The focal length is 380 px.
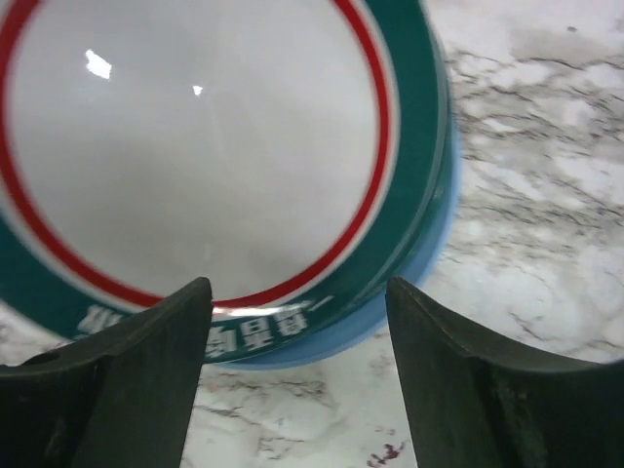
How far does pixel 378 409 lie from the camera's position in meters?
0.23

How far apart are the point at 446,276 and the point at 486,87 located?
0.11 metres

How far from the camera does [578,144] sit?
0.22 metres

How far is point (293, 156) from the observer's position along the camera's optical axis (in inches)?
7.59

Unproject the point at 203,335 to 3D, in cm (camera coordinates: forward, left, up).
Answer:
(13.2, 3.8, -3.4)

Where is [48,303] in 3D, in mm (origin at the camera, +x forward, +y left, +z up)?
(158, 111, -28)

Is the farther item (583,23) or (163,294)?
(583,23)

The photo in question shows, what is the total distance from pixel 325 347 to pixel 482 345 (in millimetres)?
113

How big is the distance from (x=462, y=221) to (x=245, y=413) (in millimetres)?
175

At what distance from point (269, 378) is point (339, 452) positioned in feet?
0.20

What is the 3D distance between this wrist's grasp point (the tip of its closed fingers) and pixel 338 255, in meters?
0.05

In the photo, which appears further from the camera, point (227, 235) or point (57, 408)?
point (227, 235)

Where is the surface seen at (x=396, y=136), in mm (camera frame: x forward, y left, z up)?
(181, -39, 47)

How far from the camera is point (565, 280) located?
0.22 meters

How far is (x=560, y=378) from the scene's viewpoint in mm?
44

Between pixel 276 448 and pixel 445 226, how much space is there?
0.17 meters

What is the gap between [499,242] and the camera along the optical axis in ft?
0.73

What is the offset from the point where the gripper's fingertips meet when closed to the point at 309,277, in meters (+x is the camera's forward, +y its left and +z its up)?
(0.041, -0.004, -0.001)

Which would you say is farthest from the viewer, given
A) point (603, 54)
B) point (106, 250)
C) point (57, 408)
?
point (603, 54)

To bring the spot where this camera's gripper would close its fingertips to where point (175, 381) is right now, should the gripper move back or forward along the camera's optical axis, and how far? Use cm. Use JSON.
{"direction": "back", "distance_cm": 4.2}

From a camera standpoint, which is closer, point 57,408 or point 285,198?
point 57,408

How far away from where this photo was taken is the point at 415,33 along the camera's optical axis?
6.61 inches

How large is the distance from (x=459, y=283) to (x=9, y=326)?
0.927 ft

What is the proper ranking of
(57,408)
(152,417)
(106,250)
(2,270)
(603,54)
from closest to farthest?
1. (57,408)
2. (152,417)
3. (2,270)
4. (106,250)
5. (603,54)

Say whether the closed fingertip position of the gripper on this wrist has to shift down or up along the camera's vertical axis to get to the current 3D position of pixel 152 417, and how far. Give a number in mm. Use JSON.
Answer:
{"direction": "down", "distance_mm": 24}

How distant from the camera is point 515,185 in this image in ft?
0.73

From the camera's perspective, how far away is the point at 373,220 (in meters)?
0.19
